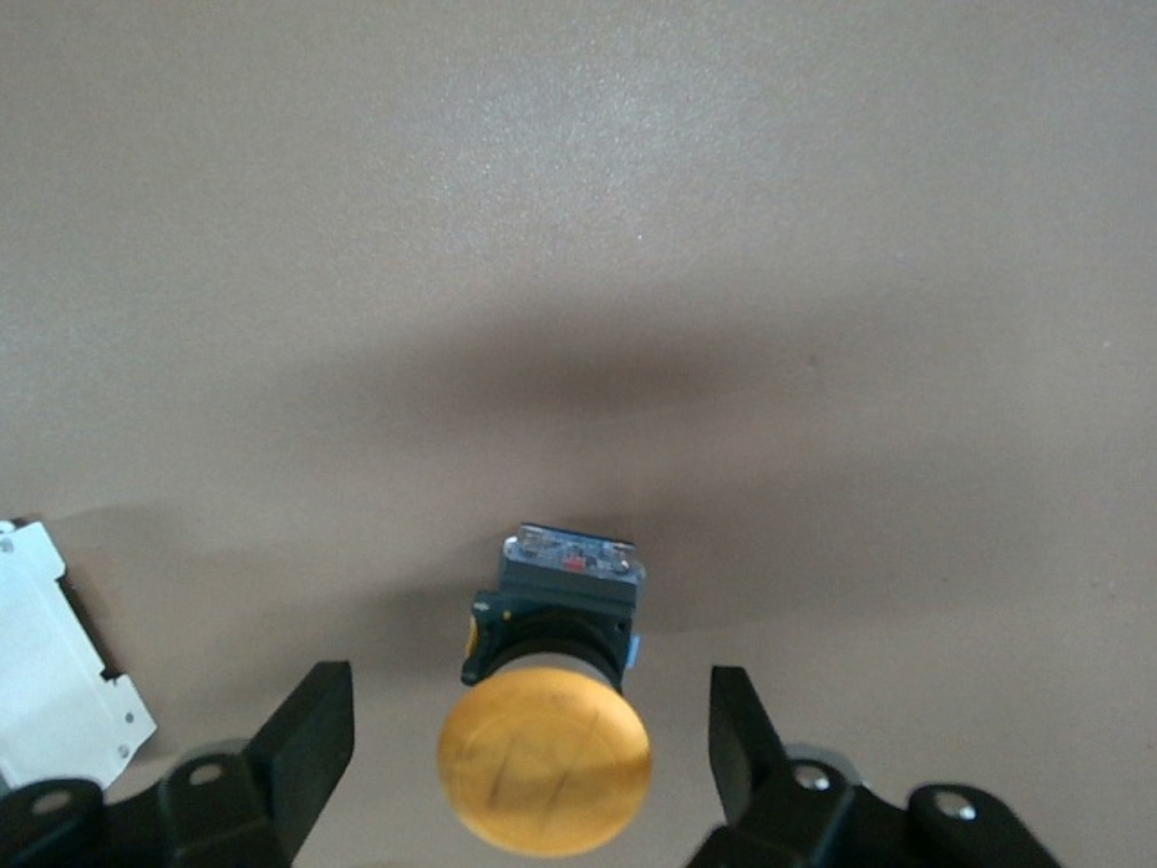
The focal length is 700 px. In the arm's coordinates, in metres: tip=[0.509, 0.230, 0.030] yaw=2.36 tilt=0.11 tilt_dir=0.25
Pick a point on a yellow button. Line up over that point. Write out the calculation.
Yellow button: at (543, 769)
Going straight down, the gripper lands at: (537, 691)
Error right in the image ~ 0.006 m
Error up in the image ~ 0.011 m (measured in the arm's xy plane; from this camera angle, the point appears below the landing spot)
Image right, in the arm's axes = (cos(yaw), sin(yaw)) = (cos(2.36), sin(2.36)) = (-0.710, 0.704)
Image up, in the arm's axes = (-sin(yaw), cos(yaw)) = (-0.704, -0.710)
Move = error right * image right + error up * image up = 0.006 * (-0.710, 0.704) + 0.011 * (-0.704, -0.710) = (-0.012, -0.004) m
Goal = tip + move = (0.509, 0.230) + (-0.012, -0.004) = (0.497, 0.226) m
Distance to move = sqrt((-0.012)**2 + (-0.004)**2) = 0.013 m
Already lined up (within 0.02 m)? 0.013 < 0.02, so yes
